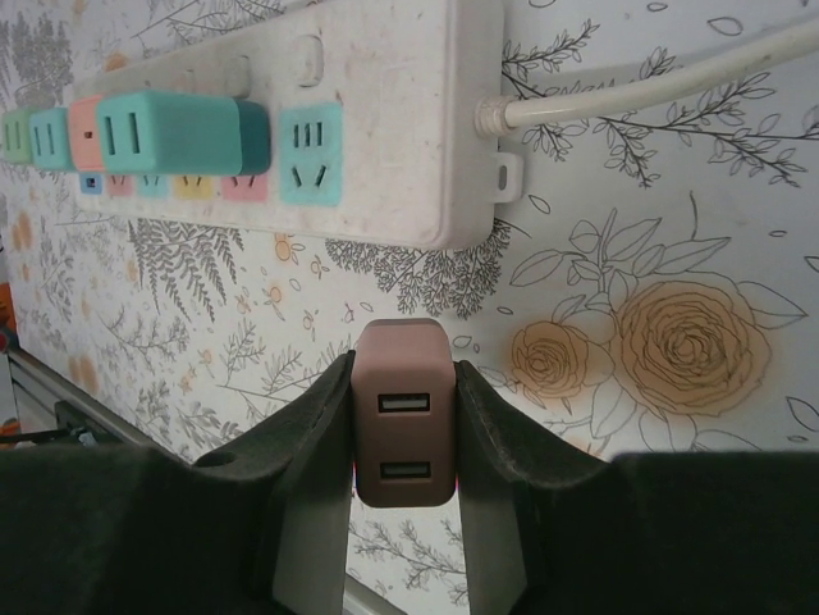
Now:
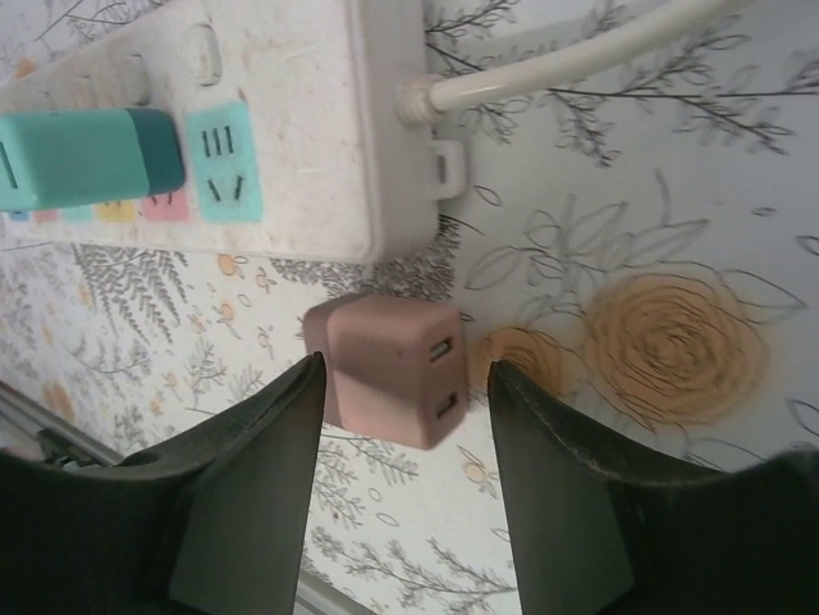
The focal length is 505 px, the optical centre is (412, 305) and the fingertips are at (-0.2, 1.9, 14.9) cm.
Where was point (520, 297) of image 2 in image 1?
[558, 295]
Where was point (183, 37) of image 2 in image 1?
[292, 44]
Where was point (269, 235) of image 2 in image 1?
[343, 218]
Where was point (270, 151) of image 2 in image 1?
[357, 146]
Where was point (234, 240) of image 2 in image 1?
[309, 221]
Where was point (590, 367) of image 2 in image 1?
[615, 360]
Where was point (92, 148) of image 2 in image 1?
[203, 127]
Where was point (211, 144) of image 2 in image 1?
[302, 136]
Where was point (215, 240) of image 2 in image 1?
[289, 220]
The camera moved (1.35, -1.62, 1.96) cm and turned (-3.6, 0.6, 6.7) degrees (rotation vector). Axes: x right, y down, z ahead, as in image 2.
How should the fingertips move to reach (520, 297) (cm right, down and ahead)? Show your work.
In image 1: (558, 295)
Lens distortion: small
With the camera's turn undone = (558, 295) rotated by (3.6, -0.6, -6.7) degrees = (549, 247)
Parallax in y = 247 - 297 = -50 px
Pixels from centre = 247 - 305 = -58 px
Depth = (focal length * move down - pixels from centre * move ahead) / parallax = (505 * (-1.62) - (-58) * 1.96) / (-50) = (-818.1 - (-113.68)) / (-50) = -704.42 / (-50) = 14.1 cm
Right of the camera = (x - centre x) * depth / focal length = (520 - 412) * 14.1 / 505 = 3.0 cm
Down from the camera = (y - centre y) * depth / focal length = (297 - 305) * 14.1 / 505 = -0.2 cm
From the fingertips = (right, down, depth) - fingertips = (3.0, -0.2, 14.1) - (-0.2, 1.9, 14.9) = (3.2, -2.1, -0.8) cm
Between the fingers? no
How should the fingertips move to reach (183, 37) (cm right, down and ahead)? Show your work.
In image 1: (292, 44)
Lens distortion: small
With the camera's turn undone = (292, 44) rotated by (3.6, -0.6, -6.7) degrees = (249, 19)
Parallax in x = 249 - 183 = 66 px
Pixels from centre = 249 - 412 = -163 px
Depth = (focal length * move right - pixels from centre * move ahead) / parallax = (505 * 1.35 - (-163) * 1.96) / 66 = (681.75 - (-319.48)) / 66 = 1001.23 / 66 = 15.2 cm
Right of the camera ~ -7.0 cm
Down from the camera ~ -8.2 cm
From the fingertips = (right, down, depth) - fingertips = (-7.0, -8.2, 15.2) - (-0.2, 1.9, 14.9) = (-6.8, -10.1, 0.3) cm
Between the fingers? no
